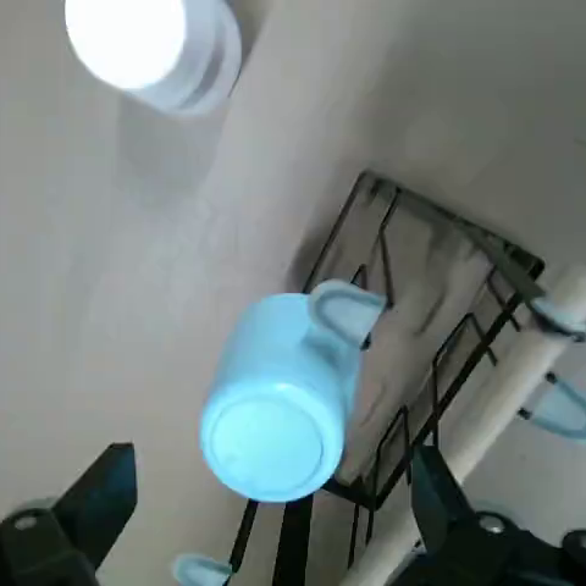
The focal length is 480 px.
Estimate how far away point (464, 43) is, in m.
0.28
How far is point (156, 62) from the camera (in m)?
0.22
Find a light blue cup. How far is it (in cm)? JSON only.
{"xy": [277, 412], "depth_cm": 17.6}
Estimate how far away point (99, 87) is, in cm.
29.8
